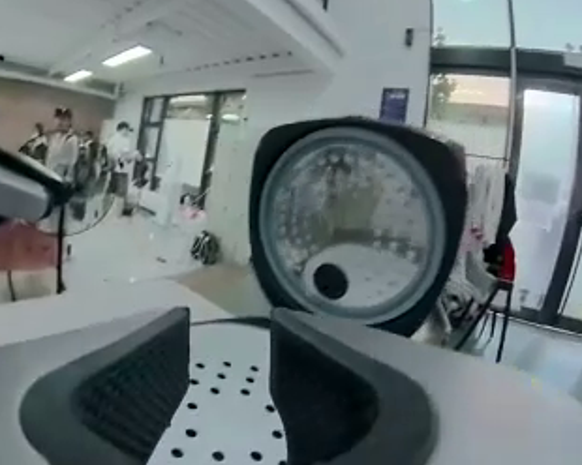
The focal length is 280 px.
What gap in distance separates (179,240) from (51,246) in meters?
2.36

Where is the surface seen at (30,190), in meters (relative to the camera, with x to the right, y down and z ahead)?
(-0.190, -0.023, 0.154)

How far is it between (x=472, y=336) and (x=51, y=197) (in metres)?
2.97

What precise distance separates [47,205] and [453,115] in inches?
136.15

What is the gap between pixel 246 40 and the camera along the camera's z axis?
9.601 feet

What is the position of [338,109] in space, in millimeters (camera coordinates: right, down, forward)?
(596, -1403, 3127)

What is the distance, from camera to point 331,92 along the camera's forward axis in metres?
3.14

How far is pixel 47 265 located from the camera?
6.251 ft

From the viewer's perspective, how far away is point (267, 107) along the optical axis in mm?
3599

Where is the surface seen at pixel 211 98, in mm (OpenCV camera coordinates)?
(-1336, -2309, 4383)

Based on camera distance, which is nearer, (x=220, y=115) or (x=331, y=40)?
(x=331, y=40)

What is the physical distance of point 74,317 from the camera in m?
0.53

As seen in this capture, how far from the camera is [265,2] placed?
1816 mm

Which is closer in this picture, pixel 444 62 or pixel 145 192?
pixel 444 62

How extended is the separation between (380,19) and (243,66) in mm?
2048

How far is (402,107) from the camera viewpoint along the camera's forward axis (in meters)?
2.79

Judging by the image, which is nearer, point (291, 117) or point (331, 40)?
point (331, 40)

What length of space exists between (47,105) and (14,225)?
164.57 inches

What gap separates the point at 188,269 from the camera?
332.0 cm

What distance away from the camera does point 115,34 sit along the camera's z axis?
7.546ft

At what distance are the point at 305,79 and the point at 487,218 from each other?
100.17 inches
